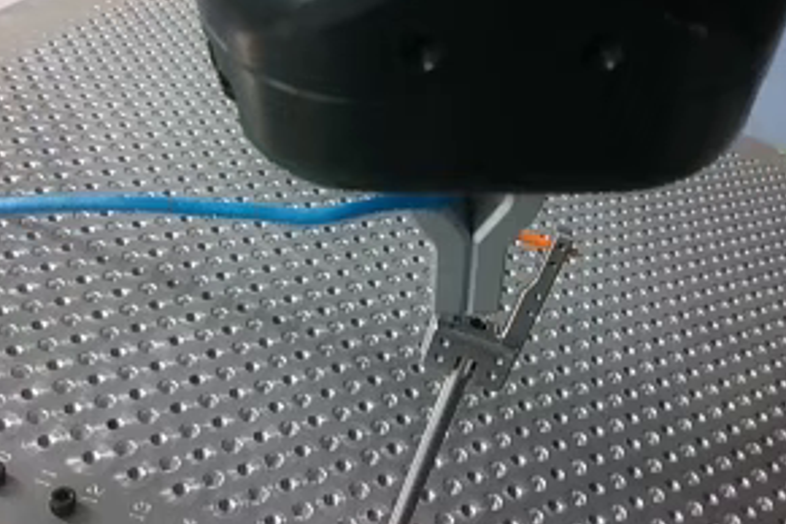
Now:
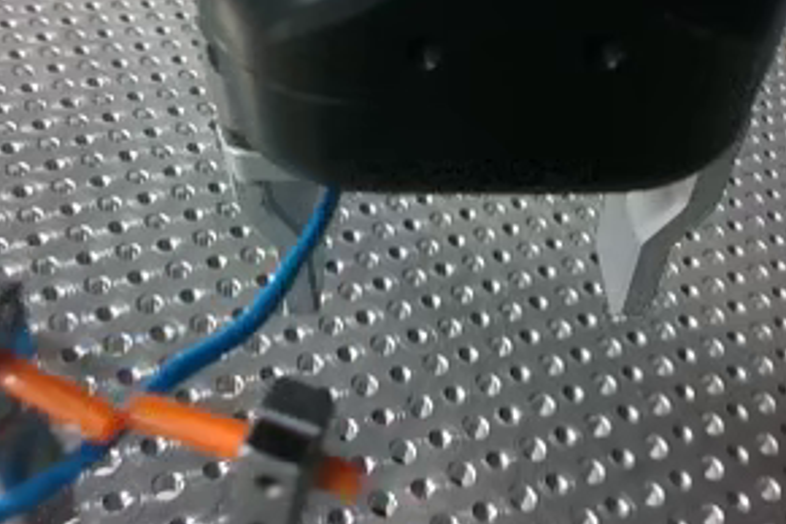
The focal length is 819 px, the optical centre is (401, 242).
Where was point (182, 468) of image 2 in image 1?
[356, 378]
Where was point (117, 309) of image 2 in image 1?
[293, 297]
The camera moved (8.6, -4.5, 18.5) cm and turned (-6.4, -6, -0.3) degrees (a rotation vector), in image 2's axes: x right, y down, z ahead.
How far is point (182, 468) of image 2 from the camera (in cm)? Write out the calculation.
Match in image 1: (356, 378)
Lens distortion: small
Without the rotation = (356, 378) rotated by (6.4, 6, 0.3) degrees = (441, 285)
Shift in x = 441 - 182 = 259 px
Pixels from centre = 441 - 401 = 40 px
Depth = (focal length · move right - pixels from centre · move ahead) / shift = (819 · 8.6 - 40 · 18.5) / 259 = (7043.4 - 740) / 259 = 6303.4 / 259 = 24.3 cm
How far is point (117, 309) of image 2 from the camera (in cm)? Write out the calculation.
Match in image 1: (293, 297)
Lens distortion: small
Without the rotation = (293, 297) rotated by (6.4, 6, 0.3) degrees = (380, 205)
Shift in x = 380 - 117 = 263 px
Pixels from centre = 380 - 401 = -21 px
Depth = (focal length · move right - pixels from centre · move ahead) / shift = (819 · 8.6 - (-21) · 18.5) / 263 = (7043.4 - (-388.5)) / 263 = 7431.9 / 263 = 28.3 cm
